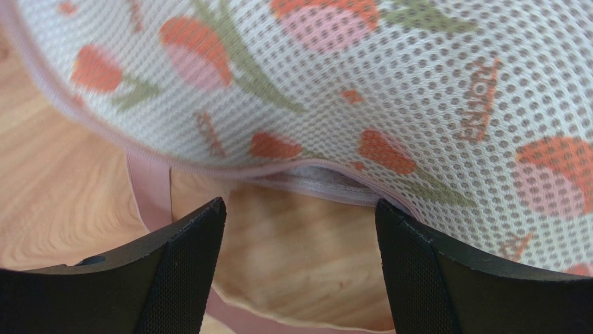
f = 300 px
Q: Along the gripper's forward direction, how far do the fingertips have left to the bag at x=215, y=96?
A: Approx. 30 mm.
Q: Could you work out how far sideways the hand has to go to line up with the bag?
A: Left: 38 mm.
